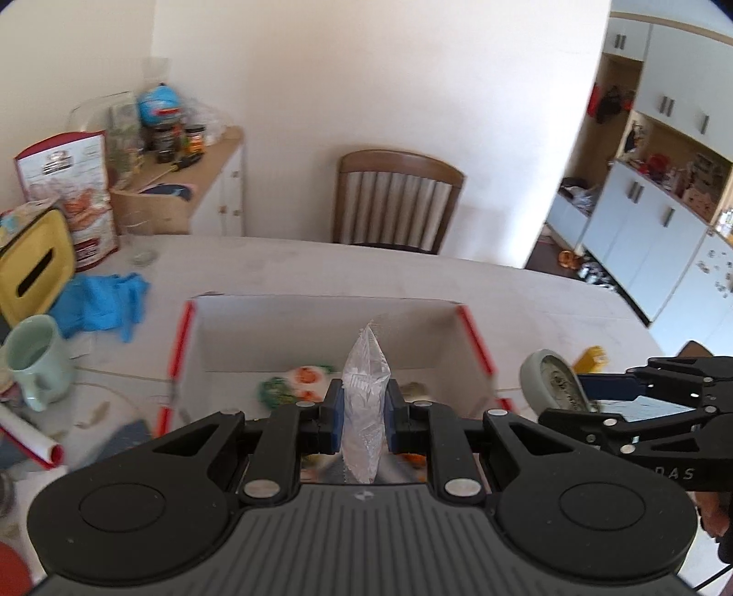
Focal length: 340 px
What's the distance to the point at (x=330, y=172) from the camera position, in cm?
I'd say 115.1 cm.
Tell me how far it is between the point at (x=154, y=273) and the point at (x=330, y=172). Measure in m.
Close to 0.827 m.
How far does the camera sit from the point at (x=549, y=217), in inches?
Maybe 111.5 in.
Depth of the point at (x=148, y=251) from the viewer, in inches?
Around 18.8 in.
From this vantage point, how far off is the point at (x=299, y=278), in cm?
Approximately 52.0 cm.
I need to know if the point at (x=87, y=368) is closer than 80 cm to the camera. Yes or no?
yes
